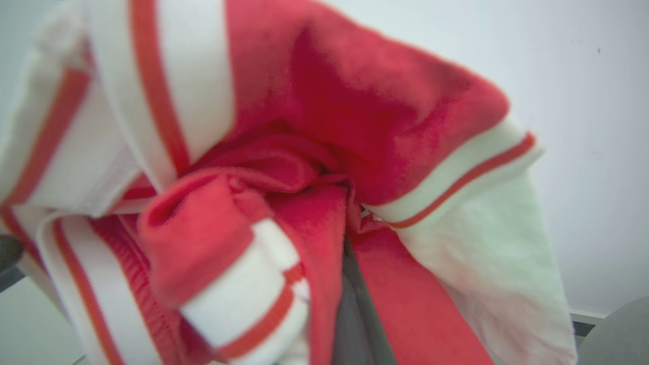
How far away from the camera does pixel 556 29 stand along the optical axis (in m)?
0.357

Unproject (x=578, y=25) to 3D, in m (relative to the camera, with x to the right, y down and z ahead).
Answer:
(0.383, -0.266, 0.342)

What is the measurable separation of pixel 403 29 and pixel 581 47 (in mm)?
280

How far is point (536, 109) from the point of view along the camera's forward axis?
413mm

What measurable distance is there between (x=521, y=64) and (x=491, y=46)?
0.190ft

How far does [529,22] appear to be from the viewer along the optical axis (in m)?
0.369

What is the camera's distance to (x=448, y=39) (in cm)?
42.9

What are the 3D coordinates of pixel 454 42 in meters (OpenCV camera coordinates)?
(0.230, -0.281, 0.427)

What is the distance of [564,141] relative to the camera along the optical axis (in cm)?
41.3

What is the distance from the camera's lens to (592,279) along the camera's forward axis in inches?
18.95

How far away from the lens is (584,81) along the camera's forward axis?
1.205 ft

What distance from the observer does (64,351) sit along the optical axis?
54.1 cm

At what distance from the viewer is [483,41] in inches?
16.04

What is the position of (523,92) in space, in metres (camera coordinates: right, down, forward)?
(0.342, -0.189, 0.413)

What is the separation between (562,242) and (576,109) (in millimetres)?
261
